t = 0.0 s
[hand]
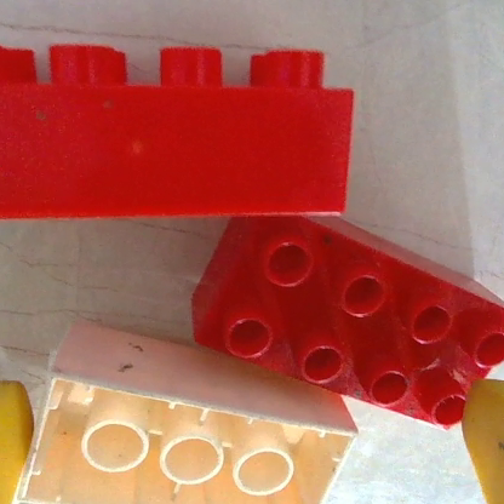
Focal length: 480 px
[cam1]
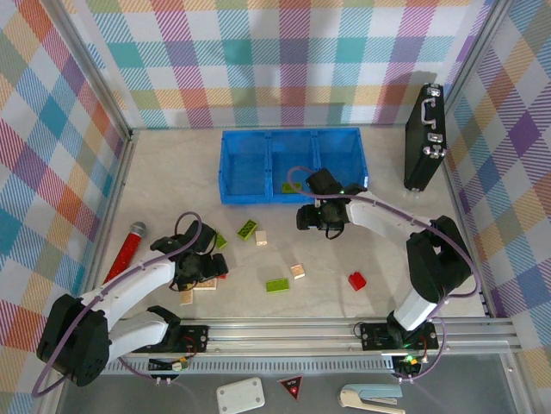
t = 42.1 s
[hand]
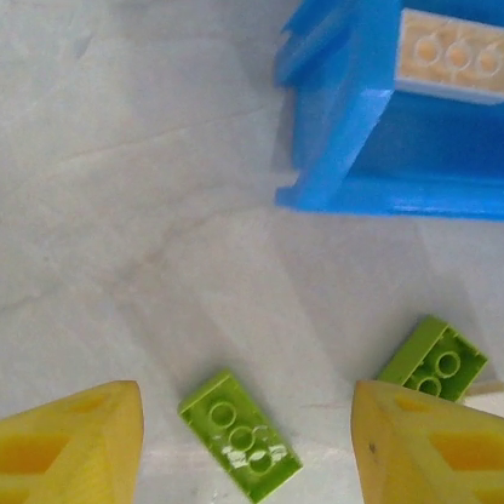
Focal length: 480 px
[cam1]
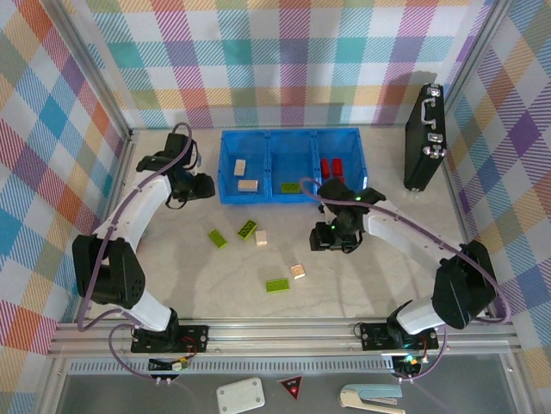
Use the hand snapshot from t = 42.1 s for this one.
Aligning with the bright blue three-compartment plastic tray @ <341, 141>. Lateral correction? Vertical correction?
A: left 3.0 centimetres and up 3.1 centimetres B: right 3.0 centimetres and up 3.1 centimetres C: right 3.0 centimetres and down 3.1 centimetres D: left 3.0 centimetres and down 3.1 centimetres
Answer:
B
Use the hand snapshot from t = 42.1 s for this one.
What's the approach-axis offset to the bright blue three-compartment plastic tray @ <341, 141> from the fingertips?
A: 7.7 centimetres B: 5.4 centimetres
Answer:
A
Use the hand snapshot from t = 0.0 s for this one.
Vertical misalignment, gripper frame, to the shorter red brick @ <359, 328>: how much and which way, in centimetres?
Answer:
Up 1.1 centimetres
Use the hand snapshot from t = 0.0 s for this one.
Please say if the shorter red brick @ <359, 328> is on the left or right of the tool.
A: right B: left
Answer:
A
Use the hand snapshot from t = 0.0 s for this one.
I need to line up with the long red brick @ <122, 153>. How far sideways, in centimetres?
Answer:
Left 1.8 centimetres
